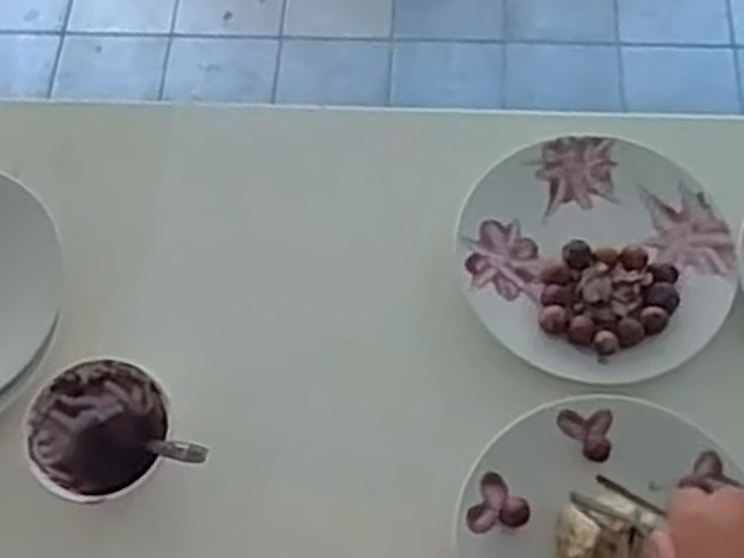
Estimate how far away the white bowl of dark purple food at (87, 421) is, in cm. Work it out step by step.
Endpoints: (24, 430), (170, 430)
Physical size ≈ 10.1 cm
Size in pixels = 170 - 24 = 146 px
Focal length ≈ 990 px
Distance from the camera = focal length · physical size / size in pixels = 990 · 10.1 / 146 = 68.5 cm
